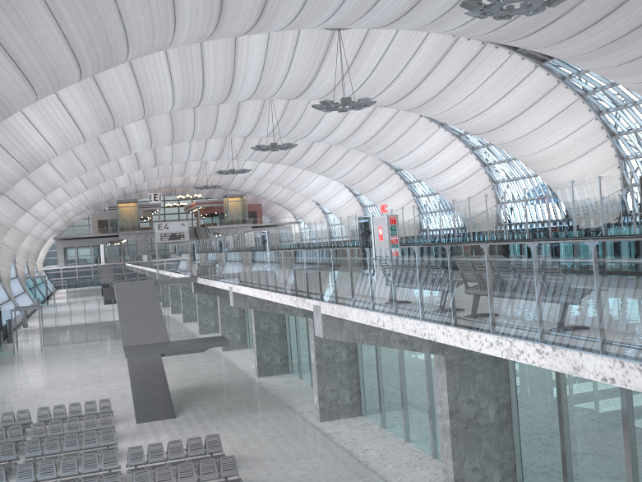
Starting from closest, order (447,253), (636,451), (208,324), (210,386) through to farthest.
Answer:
(447,253)
(636,451)
(210,386)
(208,324)

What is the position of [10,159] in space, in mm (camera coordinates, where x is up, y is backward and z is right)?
(4917, -44053, -18660)

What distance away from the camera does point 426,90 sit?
172 feet

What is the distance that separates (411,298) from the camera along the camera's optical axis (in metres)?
10.7

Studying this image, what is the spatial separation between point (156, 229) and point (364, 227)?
48.2 ft

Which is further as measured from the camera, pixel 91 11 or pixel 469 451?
pixel 91 11

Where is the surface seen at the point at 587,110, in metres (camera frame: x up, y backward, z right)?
(9.55, -53.00, 19.52)

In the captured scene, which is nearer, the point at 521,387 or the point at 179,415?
the point at 521,387

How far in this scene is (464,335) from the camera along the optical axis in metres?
9.23

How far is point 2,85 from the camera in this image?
2766cm

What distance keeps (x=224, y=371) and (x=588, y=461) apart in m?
25.1

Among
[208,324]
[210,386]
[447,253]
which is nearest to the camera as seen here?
[447,253]

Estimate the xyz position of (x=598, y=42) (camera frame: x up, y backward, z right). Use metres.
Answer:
(10.46, -38.04, 14.59)

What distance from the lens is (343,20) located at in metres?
35.6

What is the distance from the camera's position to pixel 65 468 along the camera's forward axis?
64.8 ft

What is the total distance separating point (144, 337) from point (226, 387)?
6405mm

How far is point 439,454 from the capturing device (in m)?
20.2

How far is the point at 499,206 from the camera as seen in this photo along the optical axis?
19825 millimetres

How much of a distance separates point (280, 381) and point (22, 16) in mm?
18501

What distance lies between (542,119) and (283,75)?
20.0 metres

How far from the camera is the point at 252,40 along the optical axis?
44533 mm

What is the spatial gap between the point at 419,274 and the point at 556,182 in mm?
52832

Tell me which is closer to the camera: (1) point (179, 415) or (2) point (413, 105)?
(1) point (179, 415)
